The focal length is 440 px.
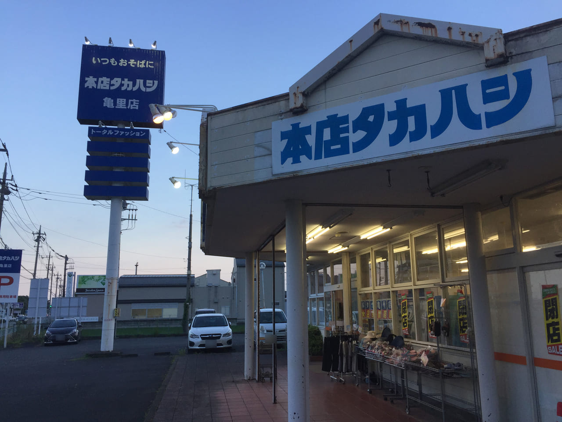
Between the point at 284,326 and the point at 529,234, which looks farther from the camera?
the point at 284,326

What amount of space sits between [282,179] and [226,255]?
7471mm

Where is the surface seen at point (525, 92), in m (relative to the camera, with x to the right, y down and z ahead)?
(2.20, -1.07, 3.95)

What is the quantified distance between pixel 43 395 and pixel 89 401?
1.60 metres

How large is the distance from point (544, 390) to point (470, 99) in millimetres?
3849

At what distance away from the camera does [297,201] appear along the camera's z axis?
6078mm

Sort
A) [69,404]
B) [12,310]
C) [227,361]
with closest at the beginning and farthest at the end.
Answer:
[69,404] → [227,361] → [12,310]

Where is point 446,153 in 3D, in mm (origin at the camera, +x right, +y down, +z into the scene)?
(1589, -551, 4219)

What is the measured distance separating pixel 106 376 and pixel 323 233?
8.20 m

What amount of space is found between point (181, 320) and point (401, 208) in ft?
116

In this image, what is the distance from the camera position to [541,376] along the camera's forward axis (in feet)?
18.2

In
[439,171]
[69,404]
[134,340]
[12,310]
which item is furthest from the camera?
[12,310]

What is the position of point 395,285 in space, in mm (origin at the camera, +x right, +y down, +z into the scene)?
(2524, 1652, 9688)

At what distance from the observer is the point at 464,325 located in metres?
7.24

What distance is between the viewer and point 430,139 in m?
4.28

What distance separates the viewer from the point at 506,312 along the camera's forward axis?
6273mm

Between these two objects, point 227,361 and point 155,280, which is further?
point 155,280

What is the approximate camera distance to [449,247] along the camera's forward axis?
784cm

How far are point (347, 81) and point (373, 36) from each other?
0.55 metres

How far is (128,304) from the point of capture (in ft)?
139

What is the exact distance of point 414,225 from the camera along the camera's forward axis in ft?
27.5

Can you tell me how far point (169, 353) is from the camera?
1836cm

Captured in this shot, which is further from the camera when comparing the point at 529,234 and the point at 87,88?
the point at 87,88
